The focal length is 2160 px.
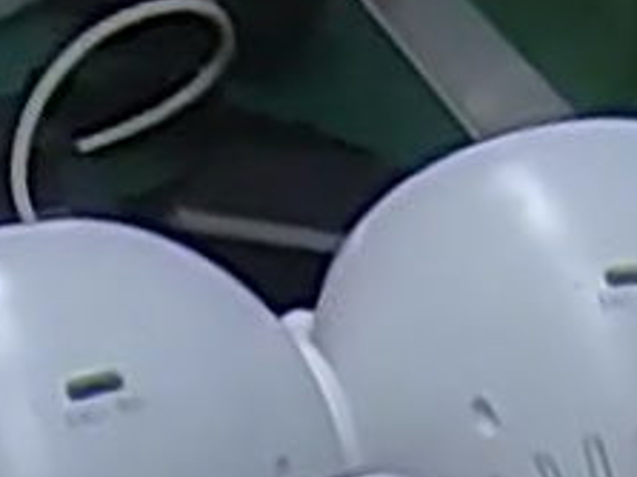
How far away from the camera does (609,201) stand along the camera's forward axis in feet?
1.264

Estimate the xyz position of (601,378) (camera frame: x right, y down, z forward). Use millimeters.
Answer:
(50, 25, 378)

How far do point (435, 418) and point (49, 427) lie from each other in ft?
0.248

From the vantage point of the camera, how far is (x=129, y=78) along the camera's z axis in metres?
0.630

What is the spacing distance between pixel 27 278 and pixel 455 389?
7.7cm

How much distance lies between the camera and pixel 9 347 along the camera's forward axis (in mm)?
359

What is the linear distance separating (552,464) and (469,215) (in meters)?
0.049

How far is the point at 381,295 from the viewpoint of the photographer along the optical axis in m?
0.404

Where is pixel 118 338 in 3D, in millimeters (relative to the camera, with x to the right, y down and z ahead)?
(-32, 16, 352)

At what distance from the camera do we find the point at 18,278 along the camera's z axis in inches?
14.59

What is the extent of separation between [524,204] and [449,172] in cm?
2.2

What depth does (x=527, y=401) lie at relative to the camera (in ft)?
1.250

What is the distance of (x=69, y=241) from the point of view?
0.376 metres

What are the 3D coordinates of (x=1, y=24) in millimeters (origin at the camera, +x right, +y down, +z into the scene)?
(-120, -82, 840)

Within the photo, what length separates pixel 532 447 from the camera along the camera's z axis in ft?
1.256

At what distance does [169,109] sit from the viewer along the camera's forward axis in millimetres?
652
